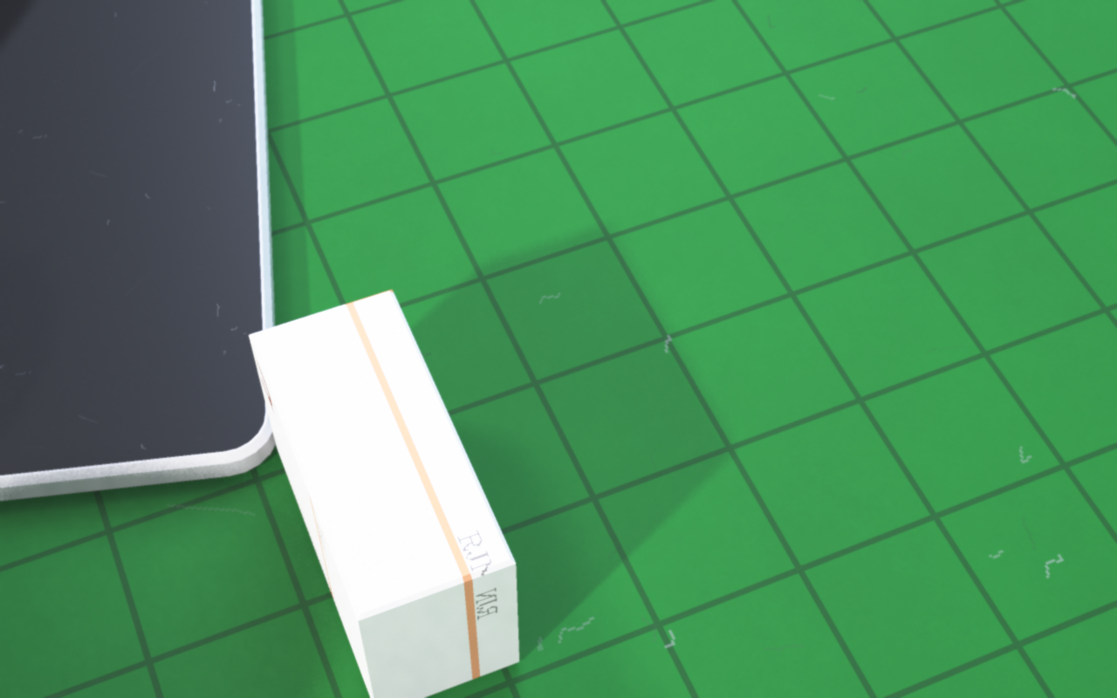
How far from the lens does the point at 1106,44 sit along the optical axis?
17.01 inches

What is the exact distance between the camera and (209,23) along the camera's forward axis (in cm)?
42.4

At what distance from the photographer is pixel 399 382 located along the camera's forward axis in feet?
1.043

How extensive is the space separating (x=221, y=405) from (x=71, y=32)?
12.5 centimetres

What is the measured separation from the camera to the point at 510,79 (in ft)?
1.390

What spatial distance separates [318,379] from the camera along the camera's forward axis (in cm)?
31.8

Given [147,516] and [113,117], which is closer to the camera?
[147,516]

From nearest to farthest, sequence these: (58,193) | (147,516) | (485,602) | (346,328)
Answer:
(485,602), (346,328), (147,516), (58,193)

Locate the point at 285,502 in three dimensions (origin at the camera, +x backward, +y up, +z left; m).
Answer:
(-0.351, -0.032, 0.057)

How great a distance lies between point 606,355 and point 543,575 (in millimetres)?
57

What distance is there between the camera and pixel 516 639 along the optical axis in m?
0.320

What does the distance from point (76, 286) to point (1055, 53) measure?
0.823ft

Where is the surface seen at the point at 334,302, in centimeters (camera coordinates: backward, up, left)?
(-38.2, 1.1, 5.1)

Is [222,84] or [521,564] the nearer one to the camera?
[521,564]

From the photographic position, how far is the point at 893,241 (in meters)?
0.393

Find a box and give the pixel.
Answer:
[389, 499]

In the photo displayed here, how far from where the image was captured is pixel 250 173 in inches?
15.50

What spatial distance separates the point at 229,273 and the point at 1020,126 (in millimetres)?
197
